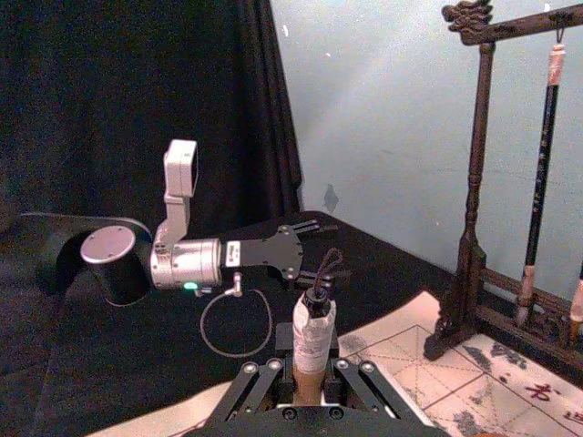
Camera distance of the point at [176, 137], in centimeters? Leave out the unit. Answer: 91.2
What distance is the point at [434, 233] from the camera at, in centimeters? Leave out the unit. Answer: 60.7
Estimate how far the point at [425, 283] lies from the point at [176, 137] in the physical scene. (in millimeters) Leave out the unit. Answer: 685
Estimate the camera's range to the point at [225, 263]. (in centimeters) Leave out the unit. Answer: 42.1
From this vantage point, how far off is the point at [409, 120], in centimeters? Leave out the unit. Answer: 59.4
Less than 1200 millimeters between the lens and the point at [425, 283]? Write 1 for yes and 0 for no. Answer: 1
